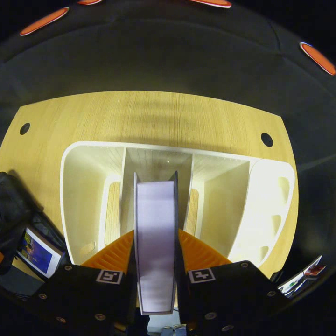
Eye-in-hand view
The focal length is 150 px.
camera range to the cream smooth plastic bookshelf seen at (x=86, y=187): 9.2 in
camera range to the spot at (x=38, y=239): 8.9 in
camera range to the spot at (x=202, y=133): 15.2 in
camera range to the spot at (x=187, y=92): 15.7 in
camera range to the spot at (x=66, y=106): 14.8 in
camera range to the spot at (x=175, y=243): 4.4 in
